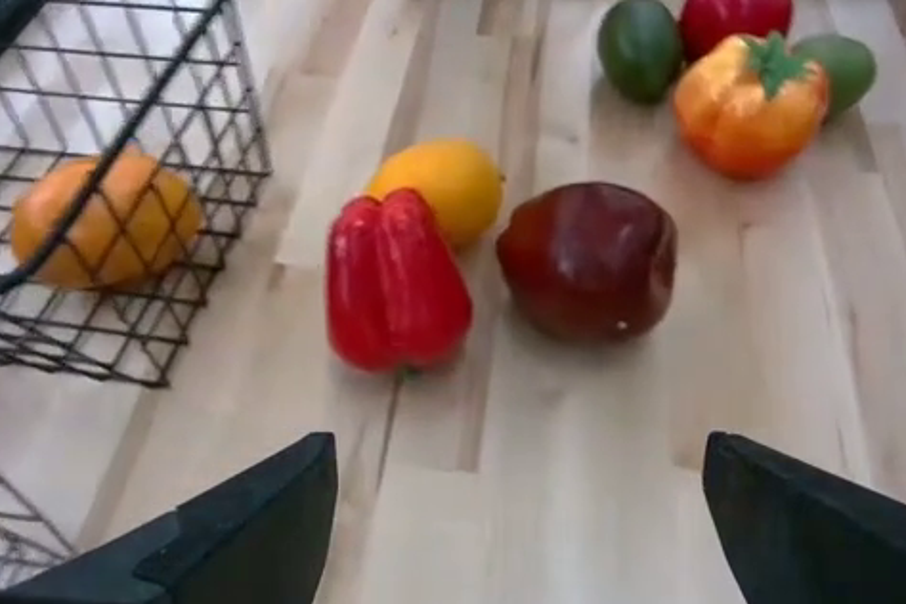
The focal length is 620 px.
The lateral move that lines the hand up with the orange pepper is 14.4 centimeters right.
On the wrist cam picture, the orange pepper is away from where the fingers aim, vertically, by 7.5 centimeters up.
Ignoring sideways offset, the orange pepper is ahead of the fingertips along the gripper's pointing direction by 26.6 centimeters.
